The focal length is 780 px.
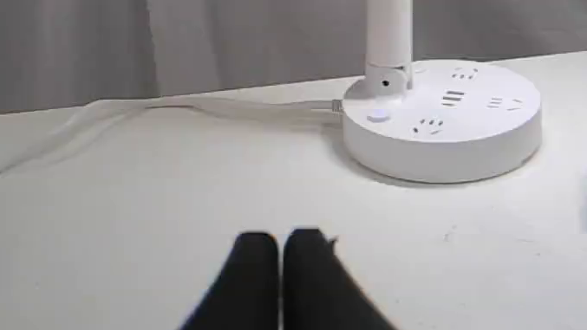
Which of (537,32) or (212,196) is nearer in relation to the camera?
(212,196)

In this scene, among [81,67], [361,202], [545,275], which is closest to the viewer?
[545,275]

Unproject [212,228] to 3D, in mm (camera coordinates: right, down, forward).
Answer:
(-53, 41, 512)

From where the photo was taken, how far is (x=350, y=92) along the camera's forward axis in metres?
0.60

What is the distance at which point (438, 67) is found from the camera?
622mm

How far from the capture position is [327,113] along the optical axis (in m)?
0.64

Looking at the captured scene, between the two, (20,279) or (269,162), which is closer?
(20,279)

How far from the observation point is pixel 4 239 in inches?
20.65

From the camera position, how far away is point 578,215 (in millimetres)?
486

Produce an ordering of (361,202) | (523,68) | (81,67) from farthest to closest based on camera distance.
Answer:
(81,67), (523,68), (361,202)

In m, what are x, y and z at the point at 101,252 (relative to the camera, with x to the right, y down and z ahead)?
(-0.123, 0.055, 0.500)

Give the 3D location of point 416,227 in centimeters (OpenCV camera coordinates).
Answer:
(7.6, 3.8, 49.2)

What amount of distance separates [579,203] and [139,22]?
1038mm

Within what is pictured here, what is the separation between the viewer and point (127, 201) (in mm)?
552

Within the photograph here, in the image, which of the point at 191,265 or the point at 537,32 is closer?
the point at 191,265

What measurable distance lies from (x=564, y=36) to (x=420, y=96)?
39.66 inches

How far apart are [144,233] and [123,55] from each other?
0.95 m

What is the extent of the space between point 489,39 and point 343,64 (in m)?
0.29

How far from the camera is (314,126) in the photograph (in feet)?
2.04

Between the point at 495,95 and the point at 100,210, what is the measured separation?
29.4 centimetres

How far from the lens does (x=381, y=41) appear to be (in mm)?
562

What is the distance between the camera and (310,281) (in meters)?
0.10

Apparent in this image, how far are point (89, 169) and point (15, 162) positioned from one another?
0.07m
